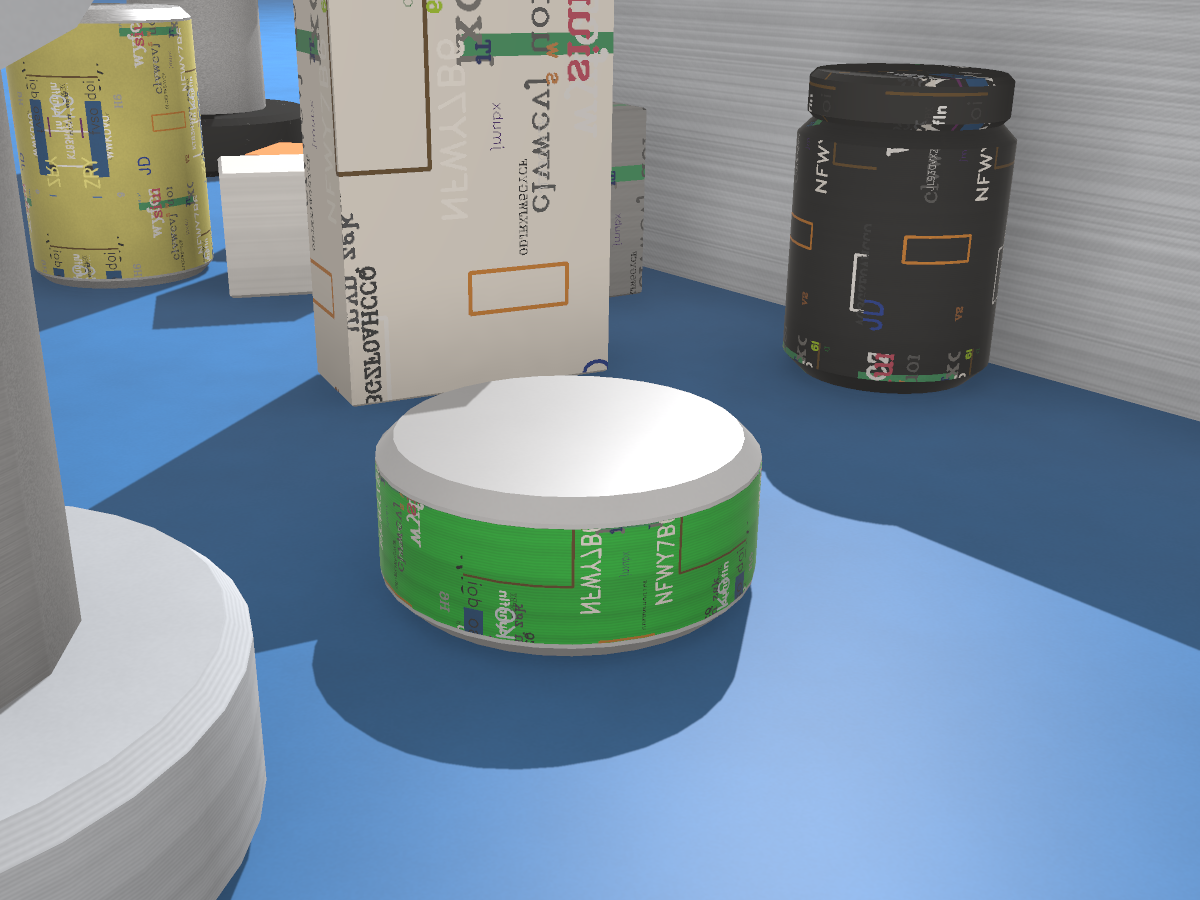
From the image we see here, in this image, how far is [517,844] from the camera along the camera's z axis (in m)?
0.21

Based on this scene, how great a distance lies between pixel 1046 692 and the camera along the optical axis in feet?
0.82

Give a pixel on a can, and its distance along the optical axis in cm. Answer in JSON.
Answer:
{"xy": [114, 150], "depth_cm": 51.5}

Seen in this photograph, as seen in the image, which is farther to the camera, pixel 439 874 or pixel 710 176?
pixel 710 176

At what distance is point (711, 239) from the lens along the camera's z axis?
1.808 feet

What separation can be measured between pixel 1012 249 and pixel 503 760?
0.955ft

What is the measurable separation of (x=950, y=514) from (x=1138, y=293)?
12.9cm

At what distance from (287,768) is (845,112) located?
26.9cm

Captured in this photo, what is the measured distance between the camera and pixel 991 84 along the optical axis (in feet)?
1.28

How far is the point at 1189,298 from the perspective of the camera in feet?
1.30

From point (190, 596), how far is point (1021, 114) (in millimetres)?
327

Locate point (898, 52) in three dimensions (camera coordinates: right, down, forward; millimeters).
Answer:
(106, -141, 457)

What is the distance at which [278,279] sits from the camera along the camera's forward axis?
52.6 centimetres

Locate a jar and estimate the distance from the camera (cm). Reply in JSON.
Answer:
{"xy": [898, 225], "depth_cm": 39.7}

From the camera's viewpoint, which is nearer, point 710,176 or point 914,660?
point 914,660

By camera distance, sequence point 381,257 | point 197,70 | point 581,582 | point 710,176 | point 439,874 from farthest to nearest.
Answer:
point 197,70
point 710,176
point 381,257
point 581,582
point 439,874

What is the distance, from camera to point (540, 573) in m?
0.25

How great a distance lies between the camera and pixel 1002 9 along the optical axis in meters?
0.42

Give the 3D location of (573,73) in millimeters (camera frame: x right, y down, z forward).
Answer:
(-8, -116, 399)
